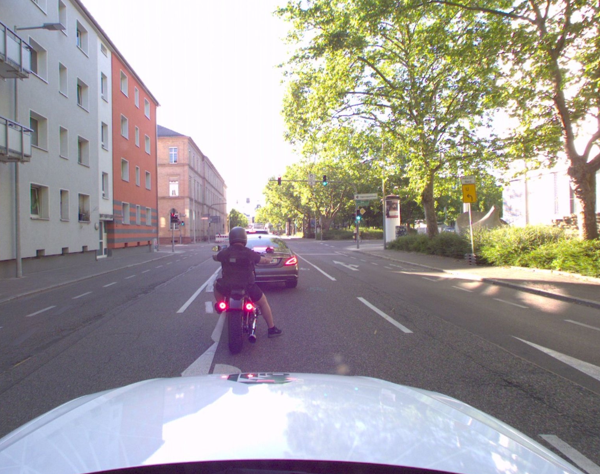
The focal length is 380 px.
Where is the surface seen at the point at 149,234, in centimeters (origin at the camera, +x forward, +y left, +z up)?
(2807, 1175, 20)

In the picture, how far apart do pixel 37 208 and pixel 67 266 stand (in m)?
3.08

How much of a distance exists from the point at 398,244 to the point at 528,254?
11801 mm

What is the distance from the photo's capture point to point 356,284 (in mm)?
10786

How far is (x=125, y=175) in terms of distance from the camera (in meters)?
23.5

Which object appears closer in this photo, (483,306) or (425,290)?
(483,306)

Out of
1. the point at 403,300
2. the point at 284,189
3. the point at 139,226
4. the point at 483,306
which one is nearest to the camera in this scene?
the point at 483,306

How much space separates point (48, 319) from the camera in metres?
6.64

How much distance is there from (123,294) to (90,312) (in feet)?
7.30

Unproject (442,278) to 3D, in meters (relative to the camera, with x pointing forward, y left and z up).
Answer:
(12.63, -4.33, -1.26)

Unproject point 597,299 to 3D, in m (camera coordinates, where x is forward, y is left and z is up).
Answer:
(8.69, -6.00, -1.26)

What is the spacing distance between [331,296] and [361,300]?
825 millimetres

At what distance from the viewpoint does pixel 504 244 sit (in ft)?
48.1

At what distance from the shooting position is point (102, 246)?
20404mm

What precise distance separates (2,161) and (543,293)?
52.0ft

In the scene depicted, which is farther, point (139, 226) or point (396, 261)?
point (139, 226)

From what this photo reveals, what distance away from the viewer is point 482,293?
9629 mm

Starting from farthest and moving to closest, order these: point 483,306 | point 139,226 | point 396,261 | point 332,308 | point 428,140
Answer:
1. point 139,226
2. point 396,261
3. point 428,140
4. point 483,306
5. point 332,308

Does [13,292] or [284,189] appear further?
[284,189]

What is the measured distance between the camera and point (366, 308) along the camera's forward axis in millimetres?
7578

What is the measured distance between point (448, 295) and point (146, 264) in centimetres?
1496

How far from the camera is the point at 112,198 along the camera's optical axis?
69.0 ft

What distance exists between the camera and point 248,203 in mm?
51515
